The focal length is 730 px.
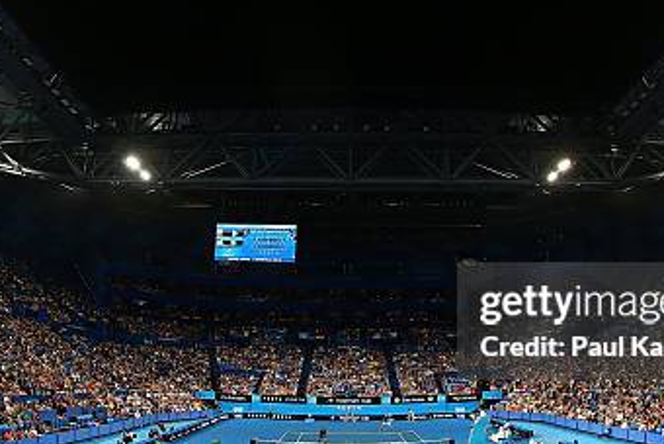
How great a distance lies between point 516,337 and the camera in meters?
56.5

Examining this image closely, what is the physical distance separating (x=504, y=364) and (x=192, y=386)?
76.8ft

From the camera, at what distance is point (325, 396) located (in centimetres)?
5408

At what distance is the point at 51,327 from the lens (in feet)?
157

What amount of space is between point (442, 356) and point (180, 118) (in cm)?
3487

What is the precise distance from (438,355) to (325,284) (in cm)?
1170

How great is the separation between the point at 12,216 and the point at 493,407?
33.7 m

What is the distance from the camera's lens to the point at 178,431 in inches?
1524

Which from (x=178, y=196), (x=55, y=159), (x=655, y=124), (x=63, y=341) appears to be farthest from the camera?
(x=178, y=196)

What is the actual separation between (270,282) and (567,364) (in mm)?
26359

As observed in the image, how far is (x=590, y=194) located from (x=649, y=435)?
2190 cm

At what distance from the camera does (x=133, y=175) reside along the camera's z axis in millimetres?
40606

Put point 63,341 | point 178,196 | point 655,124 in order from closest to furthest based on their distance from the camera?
point 655,124 < point 63,341 < point 178,196

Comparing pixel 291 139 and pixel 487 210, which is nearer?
pixel 291 139

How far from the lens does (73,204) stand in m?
51.1

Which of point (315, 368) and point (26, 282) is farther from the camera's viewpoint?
point (315, 368)

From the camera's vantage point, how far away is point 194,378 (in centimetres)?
5422

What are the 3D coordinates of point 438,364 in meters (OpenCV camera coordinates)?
(8.53, 11.35, 59.03)

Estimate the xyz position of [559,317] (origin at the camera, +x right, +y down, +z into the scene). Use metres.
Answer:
(16.08, 6.73, 51.81)

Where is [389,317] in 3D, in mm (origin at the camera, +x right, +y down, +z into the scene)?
(5075, 8349, 64671)

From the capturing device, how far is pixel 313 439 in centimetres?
4006

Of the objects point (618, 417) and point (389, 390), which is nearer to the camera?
point (618, 417)

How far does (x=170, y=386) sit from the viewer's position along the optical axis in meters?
50.5
